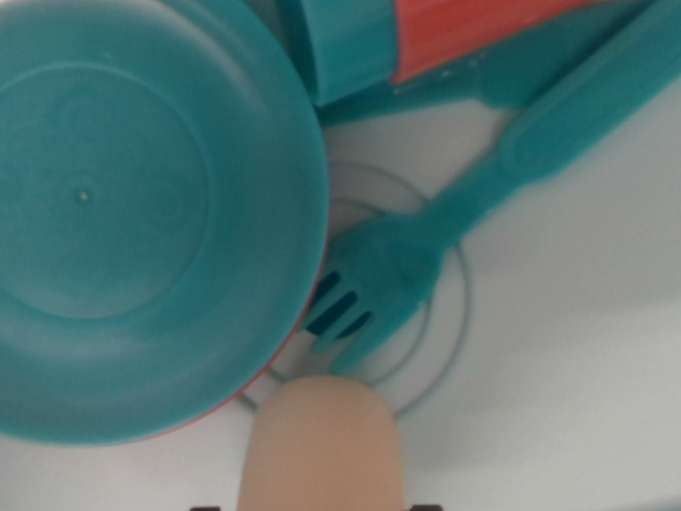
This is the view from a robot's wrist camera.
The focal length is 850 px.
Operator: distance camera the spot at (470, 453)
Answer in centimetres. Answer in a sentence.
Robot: The spot at (470, 453) sits 18.6 cm from the camera.
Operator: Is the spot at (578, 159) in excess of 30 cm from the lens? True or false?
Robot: False
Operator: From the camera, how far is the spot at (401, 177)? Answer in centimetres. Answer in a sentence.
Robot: The spot at (401, 177) lies at roughly 17.8 cm from the camera.
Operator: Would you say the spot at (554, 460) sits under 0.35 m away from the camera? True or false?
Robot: True
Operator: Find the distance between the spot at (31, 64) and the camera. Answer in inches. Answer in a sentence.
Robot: In this image, the depth of the spot at (31, 64) is roughly 6.5 in.
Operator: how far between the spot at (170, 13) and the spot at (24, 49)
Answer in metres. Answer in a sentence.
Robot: The 3D distance between the spot at (170, 13) and the spot at (24, 49) comes to 0.030 m.
